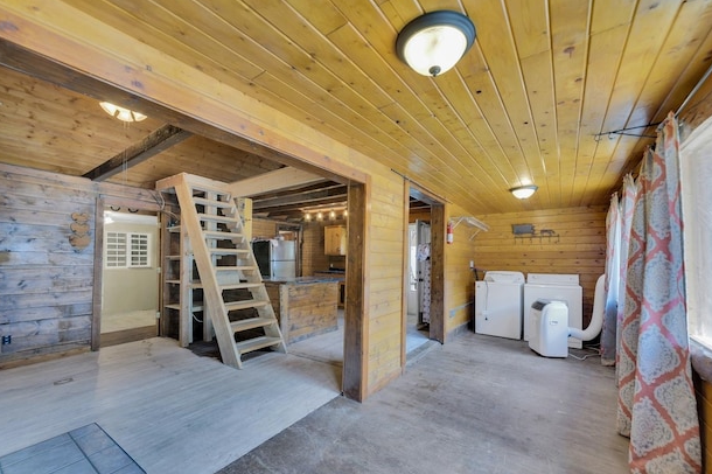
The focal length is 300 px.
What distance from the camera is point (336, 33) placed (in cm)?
123

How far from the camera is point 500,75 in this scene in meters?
1.48

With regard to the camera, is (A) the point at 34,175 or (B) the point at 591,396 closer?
(B) the point at 591,396

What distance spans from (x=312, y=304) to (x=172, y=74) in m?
3.79

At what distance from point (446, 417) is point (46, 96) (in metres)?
4.06

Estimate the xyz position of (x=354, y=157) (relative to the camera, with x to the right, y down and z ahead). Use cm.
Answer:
(-1, -69, 261)

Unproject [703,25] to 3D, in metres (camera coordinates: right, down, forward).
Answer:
(1.34, -0.82, 1.14)

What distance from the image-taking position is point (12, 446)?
200cm

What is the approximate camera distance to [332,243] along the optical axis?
764cm

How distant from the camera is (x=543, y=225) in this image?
5488mm

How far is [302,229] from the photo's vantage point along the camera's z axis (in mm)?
8533

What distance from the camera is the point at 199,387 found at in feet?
9.48

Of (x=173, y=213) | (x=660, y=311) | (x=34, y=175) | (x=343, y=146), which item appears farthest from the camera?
(x=173, y=213)

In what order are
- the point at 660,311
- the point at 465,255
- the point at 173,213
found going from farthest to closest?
the point at 465,255 > the point at 173,213 > the point at 660,311

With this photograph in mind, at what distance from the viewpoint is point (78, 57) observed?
1.11 m

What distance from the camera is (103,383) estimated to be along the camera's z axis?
295 centimetres

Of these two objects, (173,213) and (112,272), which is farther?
(112,272)

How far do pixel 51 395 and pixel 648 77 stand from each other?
485 centimetres

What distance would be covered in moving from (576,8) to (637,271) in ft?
6.69

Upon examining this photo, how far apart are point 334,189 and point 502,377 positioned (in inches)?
127

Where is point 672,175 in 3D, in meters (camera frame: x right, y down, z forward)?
(1.87, -0.36, 1.74)

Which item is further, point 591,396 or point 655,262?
point 591,396

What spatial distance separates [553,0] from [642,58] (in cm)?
68
